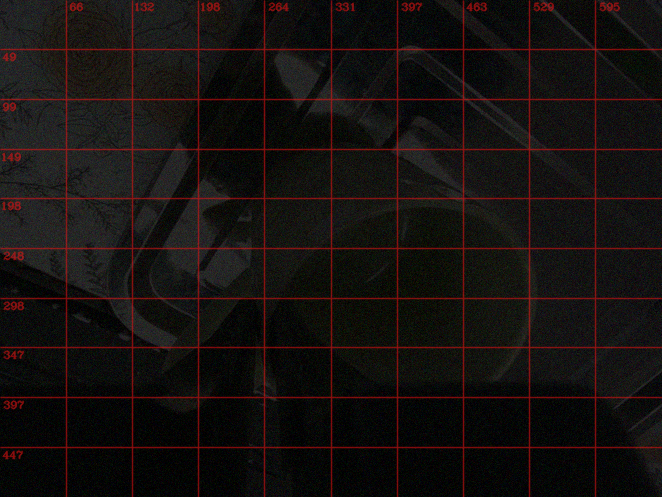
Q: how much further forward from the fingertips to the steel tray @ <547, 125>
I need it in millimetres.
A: It's 104 mm.
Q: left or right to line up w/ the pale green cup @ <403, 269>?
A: I'd say right.
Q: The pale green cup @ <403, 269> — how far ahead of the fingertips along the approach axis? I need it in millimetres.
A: Still 49 mm.
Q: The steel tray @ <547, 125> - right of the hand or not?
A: yes
